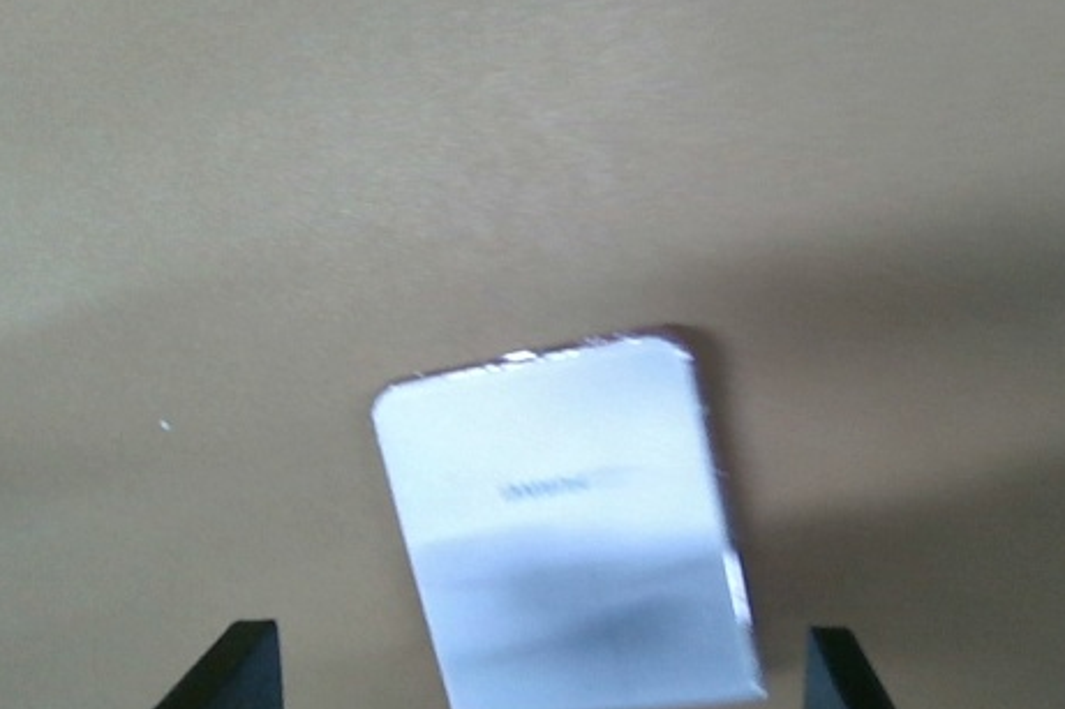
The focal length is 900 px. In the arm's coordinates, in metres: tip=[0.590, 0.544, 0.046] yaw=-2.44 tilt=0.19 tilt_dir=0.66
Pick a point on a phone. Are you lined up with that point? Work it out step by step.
Phone: pixel (571, 530)
Spot straight below the gripper: (587, 582)
Gap right in the picture ≈ -0.004 m
Gap up in the picture ≈ 0.011 m
Picture right, in the arm's axes = (cos(yaw), sin(yaw)) = (cos(-2.44), sin(-2.44)) = (-0.764, -0.645)
Picture up, in the arm's axes = (-sin(yaw), cos(yaw)) = (0.645, -0.764)
Move = gap right × picture right + gap up × picture up = -0.004 × (-0.764, -0.645) + 0.011 × (0.645, -0.764) = (0.010, -0.006) m
Target = tip + move = (0.590, 0.544) + (0.010, -0.006) = (0.600, 0.538) m
Distance to move = √(0.010² + (-0.006)²) = 0.012 m
Lined up (within 0.02 m)? 0.012 < 0.02, so yes
